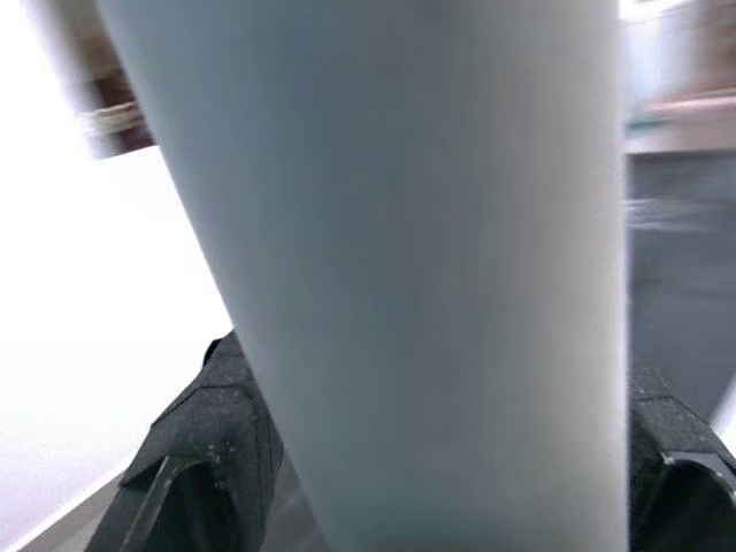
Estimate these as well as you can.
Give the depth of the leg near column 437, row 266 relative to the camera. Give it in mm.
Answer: 50
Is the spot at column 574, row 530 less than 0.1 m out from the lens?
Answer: Yep.
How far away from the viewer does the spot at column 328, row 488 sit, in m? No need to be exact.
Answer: 0.06
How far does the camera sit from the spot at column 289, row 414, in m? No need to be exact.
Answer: 0.06
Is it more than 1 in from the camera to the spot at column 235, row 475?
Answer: Yep.
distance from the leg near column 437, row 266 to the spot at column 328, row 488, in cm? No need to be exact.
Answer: 4
